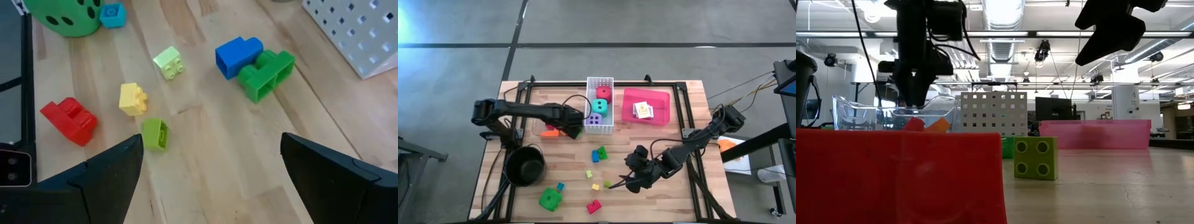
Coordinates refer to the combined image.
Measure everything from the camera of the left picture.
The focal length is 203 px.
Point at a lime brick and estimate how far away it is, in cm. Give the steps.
Location: (168, 62)
Endpoints: (163, 51), (176, 74)
Apparent size = √((176 - 163)² + (74 - 51)²) = 26 px
Real size ≈ 3.5 cm
Distance = focal length · real size / apparent size = 203 · 3.5 / 26 = 27.3 cm
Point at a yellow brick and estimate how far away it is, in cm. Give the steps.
Location: (132, 99)
Endpoints: (133, 83), (133, 116)
Apparent size = 116 - 83 = 33 px
Real size ≈ 4.2 cm
Distance = focal length · real size / apparent size = 203 · 4.2 / 33 = 25.8 cm
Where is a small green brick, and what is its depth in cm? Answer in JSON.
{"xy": [155, 134], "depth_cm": 22.3}
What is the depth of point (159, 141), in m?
0.228
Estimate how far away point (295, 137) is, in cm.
9.6
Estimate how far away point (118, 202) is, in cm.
7.9
